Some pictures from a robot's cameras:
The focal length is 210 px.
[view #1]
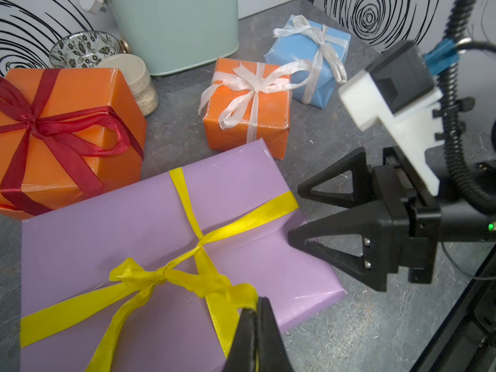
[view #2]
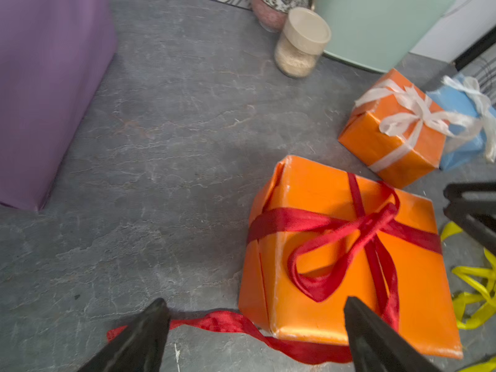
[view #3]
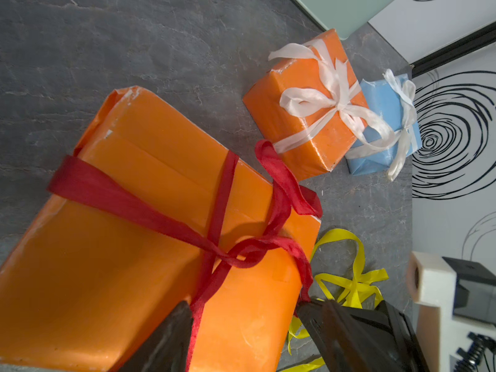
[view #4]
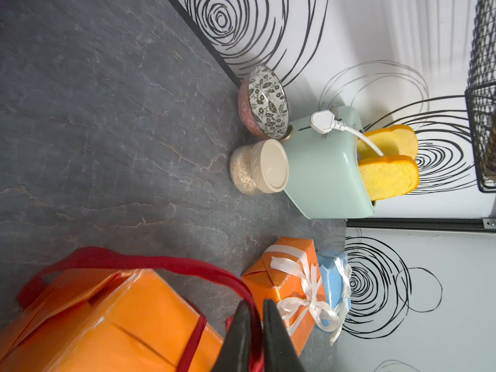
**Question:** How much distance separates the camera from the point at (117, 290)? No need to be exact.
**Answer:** approximately 5 inches

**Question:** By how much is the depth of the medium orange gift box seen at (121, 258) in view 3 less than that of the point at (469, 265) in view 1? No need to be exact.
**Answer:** 8 inches

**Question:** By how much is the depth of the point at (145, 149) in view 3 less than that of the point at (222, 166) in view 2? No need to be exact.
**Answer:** 7 inches

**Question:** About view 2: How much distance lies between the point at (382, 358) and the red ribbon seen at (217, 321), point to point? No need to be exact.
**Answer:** approximately 8 inches

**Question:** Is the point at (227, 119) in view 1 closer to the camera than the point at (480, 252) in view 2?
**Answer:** yes

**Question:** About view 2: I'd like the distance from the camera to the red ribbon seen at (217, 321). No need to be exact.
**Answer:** approximately 9 inches

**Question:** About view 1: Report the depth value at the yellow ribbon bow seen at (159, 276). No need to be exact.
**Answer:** approximately 7 inches

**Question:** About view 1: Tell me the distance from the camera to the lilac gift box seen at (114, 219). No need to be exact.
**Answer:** approximately 8 inches

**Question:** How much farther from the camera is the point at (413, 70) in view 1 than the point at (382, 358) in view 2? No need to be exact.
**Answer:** 2 inches

